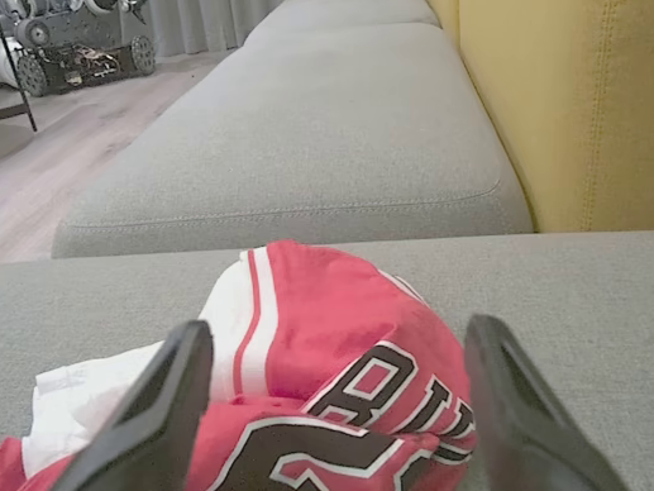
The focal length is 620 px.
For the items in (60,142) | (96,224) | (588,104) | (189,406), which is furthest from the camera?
(60,142)

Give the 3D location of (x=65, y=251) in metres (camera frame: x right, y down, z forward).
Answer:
(-0.307, 0.008, 0.732)

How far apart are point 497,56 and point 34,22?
9.760 feet

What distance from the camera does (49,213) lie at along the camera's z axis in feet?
5.628

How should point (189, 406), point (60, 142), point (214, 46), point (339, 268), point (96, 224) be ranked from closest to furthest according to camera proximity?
point (189, 406)
point (339, 268)
point (96, 224)
point (60, 142)
point (214, 46)

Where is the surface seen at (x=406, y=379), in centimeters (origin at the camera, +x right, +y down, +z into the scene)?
(3.2, 5.4, 24.5)

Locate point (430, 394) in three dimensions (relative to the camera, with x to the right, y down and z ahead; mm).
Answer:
(42, 60, 248)

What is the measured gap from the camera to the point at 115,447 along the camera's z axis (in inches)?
3.09

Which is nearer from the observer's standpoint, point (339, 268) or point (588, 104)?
point (339, 268)

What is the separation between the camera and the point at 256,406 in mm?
223

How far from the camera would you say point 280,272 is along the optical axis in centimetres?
34.5

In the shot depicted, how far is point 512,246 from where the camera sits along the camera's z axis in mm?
478

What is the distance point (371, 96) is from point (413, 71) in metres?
0.187

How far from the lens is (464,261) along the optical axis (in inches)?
17.73

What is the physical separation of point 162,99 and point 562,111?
2454 mm

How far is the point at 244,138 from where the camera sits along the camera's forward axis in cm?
82.2

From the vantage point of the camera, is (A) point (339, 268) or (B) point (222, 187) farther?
(B) point (222, 187)

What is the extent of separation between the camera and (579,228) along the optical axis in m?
0.632

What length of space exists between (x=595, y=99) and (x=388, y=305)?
1.271 ft

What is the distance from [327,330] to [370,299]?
40mm

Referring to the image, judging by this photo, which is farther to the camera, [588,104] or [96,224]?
[96,224]

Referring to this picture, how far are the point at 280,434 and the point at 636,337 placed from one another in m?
0.229

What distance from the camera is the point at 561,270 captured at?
42.5 cm
